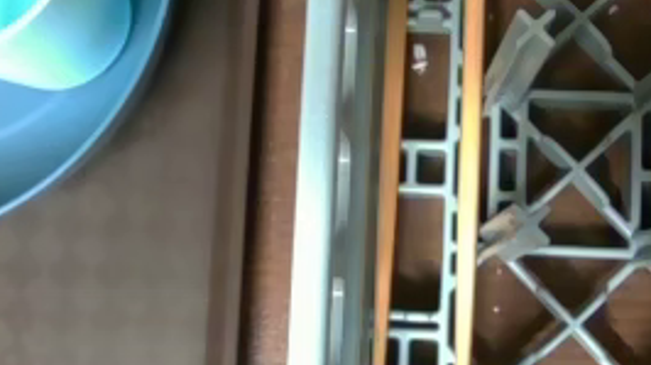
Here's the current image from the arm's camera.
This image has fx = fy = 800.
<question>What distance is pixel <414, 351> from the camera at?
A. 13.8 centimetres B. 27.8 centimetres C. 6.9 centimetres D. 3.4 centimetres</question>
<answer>B</answer>
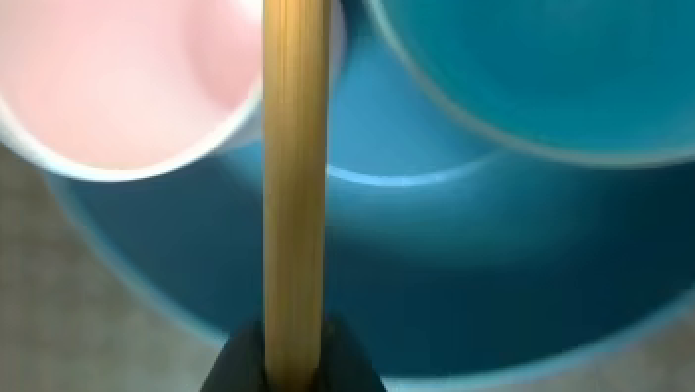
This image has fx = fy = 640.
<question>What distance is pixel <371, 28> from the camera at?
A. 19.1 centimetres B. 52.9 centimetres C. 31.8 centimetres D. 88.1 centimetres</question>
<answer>A</answer>
